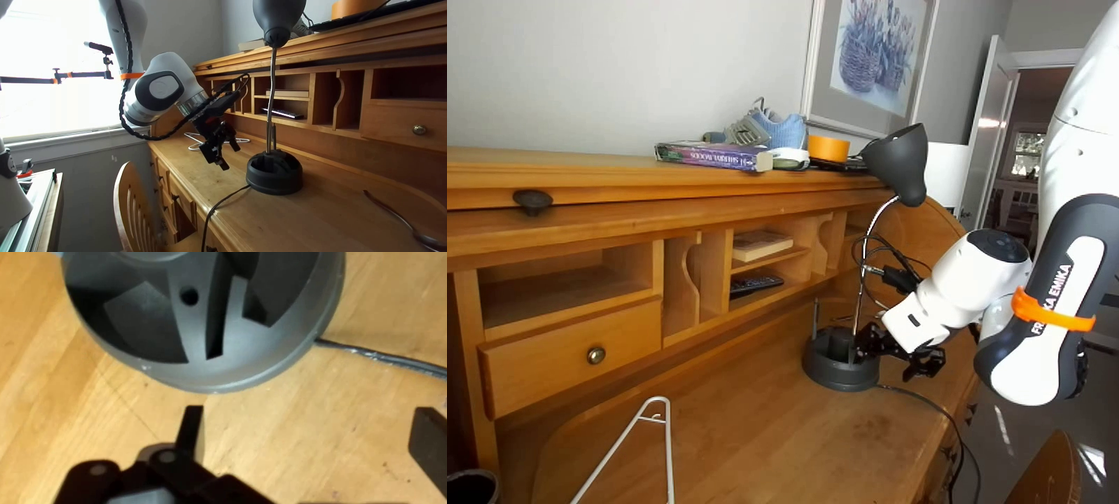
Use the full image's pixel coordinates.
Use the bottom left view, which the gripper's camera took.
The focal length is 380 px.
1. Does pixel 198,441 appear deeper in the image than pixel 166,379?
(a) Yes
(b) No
(b)
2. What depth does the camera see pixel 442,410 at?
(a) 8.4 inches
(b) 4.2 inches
(a)
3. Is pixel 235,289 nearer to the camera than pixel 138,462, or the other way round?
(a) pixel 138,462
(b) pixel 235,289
(a)
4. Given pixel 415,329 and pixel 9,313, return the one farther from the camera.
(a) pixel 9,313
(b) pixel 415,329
(a)
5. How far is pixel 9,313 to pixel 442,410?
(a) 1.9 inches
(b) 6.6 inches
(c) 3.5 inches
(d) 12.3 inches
(d)
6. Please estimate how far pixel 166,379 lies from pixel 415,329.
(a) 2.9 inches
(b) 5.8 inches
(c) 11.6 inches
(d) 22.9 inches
(b)
